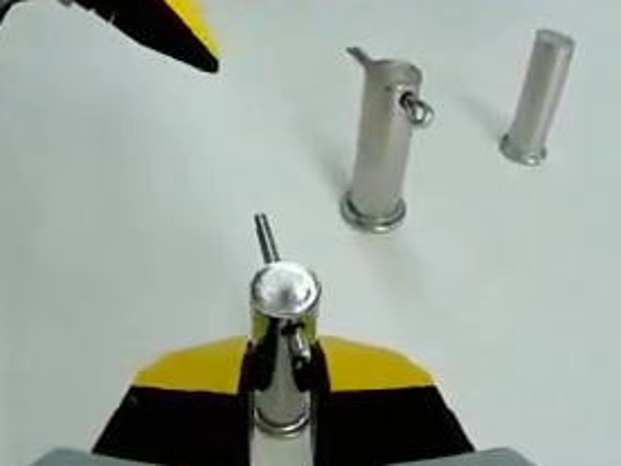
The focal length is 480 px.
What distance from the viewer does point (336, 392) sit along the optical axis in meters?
0.089

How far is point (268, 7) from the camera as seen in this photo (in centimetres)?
36.4

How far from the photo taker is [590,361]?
14.7cm

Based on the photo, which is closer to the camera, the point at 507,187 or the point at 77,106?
the point at 507,187

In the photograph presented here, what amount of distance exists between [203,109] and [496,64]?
0.206 metres

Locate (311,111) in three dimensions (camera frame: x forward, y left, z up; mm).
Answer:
(252, -1, 65)

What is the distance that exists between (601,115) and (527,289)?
17.0 cm

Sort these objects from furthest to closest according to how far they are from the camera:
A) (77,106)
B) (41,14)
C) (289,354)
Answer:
(41,14) > (77,106) > (289,354)

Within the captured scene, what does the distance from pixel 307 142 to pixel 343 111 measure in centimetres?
3.7

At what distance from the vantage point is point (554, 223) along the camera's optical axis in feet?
0.642

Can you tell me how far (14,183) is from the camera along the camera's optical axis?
0.196 m

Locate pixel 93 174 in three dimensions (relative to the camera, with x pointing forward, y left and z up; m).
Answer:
(0.205, 0.101, 0.025)

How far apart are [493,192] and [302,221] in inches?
3.55

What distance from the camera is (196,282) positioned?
0.168 meters

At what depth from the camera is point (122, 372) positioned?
0.457 feet

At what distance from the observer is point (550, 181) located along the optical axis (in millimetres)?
216
